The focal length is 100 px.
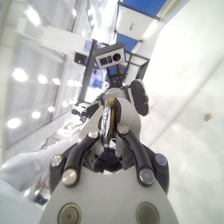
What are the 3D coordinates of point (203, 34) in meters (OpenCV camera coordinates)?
(0.206, -0.175, 0.205)

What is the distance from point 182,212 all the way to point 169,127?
0.15 metres

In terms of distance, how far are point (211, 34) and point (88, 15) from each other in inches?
238.01

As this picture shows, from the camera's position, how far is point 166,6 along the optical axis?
1.98 m

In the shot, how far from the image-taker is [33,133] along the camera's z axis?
4553mm

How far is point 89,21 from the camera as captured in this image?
14.445ft

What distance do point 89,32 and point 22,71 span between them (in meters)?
3.40

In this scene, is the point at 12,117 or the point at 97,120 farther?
the point at 12,117

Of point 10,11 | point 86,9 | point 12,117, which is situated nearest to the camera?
point 10,11

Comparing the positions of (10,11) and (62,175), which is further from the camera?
(10,11)

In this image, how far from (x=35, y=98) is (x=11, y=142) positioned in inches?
73.09

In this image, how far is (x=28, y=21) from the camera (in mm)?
2540

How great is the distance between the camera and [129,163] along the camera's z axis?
3.12 inches

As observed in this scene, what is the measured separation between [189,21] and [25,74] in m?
4.54

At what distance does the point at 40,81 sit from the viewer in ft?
13.07

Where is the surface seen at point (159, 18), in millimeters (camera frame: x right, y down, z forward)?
(1121, -2232, 2212)

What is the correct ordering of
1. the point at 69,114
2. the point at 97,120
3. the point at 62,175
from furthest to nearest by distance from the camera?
the point at 69,114
the point at 97,120
the point at 62,175

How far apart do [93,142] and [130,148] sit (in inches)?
1.19

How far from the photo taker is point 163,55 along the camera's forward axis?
14.71 inches

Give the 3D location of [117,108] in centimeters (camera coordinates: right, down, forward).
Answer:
(0.5, -0.4, 11.1)

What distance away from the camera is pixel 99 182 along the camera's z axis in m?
0.06

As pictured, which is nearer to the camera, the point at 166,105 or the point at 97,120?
the point at 97,120

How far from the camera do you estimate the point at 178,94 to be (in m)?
0.24
